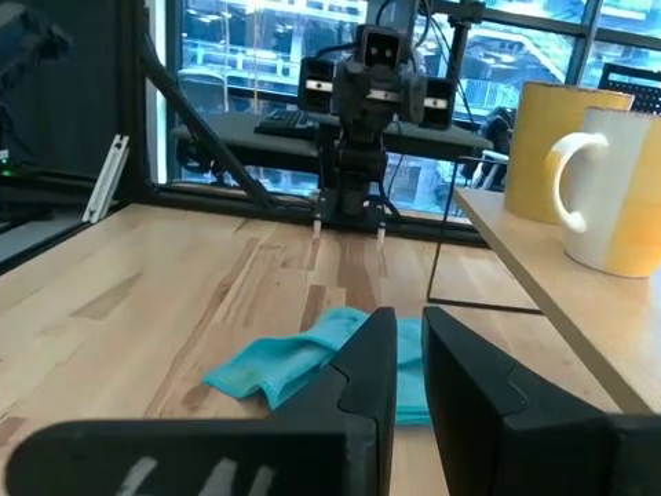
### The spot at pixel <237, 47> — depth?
364.9 centimetres.

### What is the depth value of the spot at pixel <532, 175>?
39.0 centimetres.

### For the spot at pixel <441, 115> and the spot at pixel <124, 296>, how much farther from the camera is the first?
7.4 centimetres.

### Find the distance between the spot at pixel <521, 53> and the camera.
360.5 centimetres.

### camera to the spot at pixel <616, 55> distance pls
350.7 centimetres.

